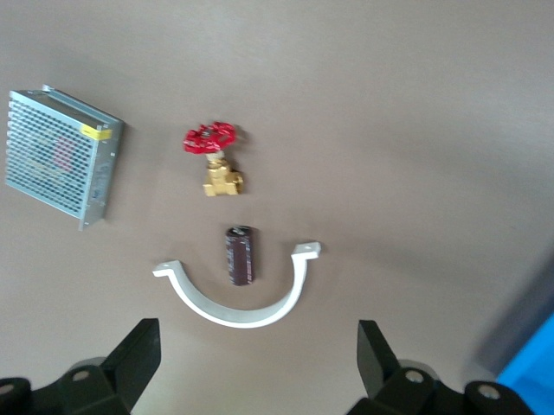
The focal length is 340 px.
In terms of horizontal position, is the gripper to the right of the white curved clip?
yes

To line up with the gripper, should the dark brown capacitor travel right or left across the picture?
right

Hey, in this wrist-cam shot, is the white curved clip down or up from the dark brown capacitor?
down

